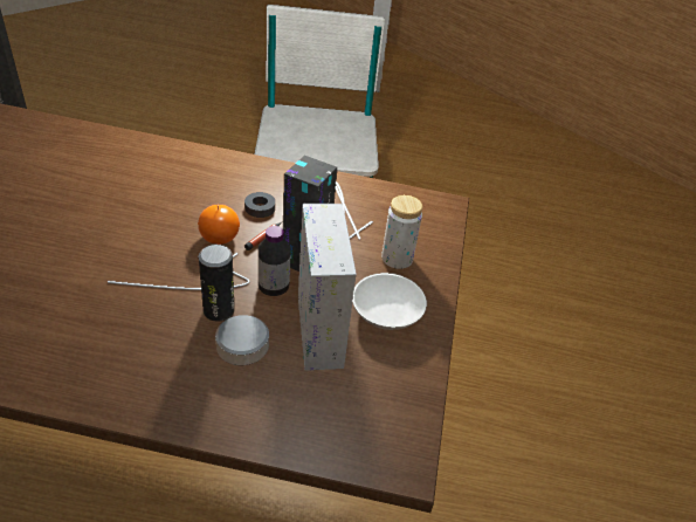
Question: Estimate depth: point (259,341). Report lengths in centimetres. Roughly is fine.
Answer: 105 cm.

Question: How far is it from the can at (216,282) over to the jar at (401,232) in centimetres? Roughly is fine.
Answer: 35 cm.

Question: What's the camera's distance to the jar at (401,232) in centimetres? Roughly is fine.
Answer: 119 cm.

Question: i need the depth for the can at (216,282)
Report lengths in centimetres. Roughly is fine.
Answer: 105 cm.

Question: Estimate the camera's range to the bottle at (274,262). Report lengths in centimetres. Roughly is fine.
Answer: 112 cm.

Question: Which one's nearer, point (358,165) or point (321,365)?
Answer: Point (321,365).

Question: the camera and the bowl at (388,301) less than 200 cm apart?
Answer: Yes.

